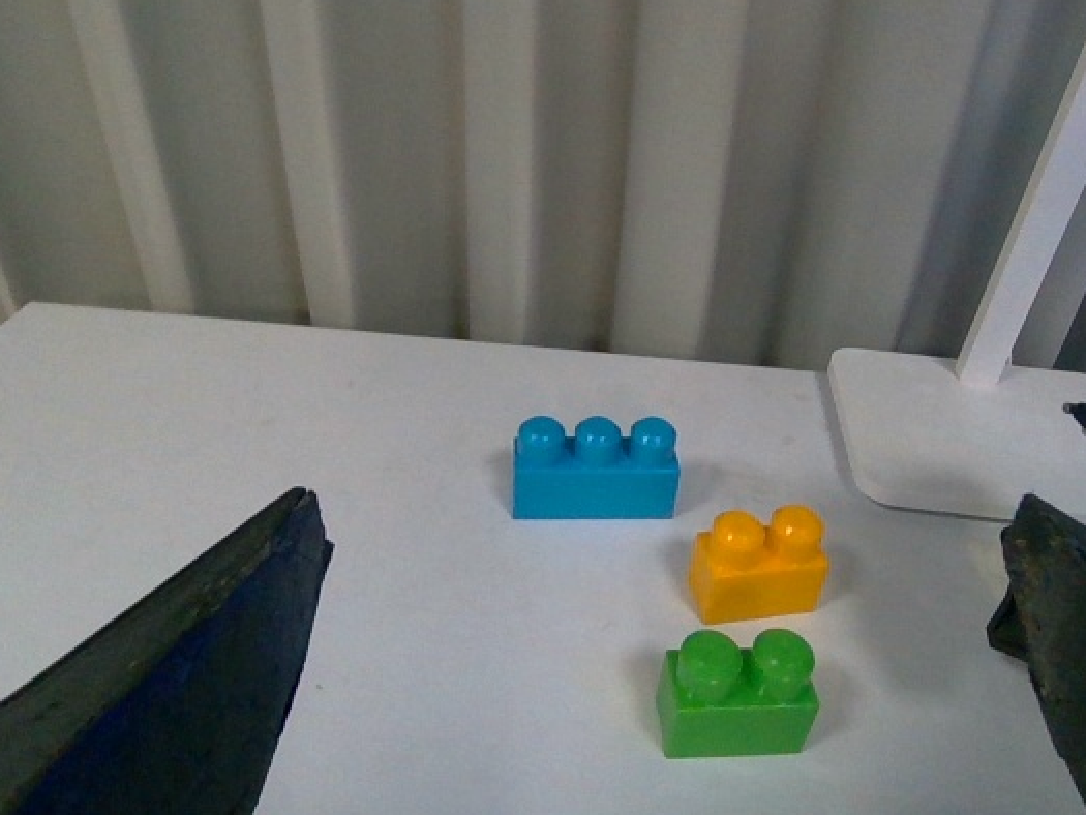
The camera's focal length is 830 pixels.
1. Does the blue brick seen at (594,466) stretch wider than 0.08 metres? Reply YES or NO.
NO.
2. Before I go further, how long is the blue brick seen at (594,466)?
About 0.096 metres.
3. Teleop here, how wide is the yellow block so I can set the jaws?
About 0.072 metres.
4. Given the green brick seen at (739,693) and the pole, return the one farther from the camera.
The pole.
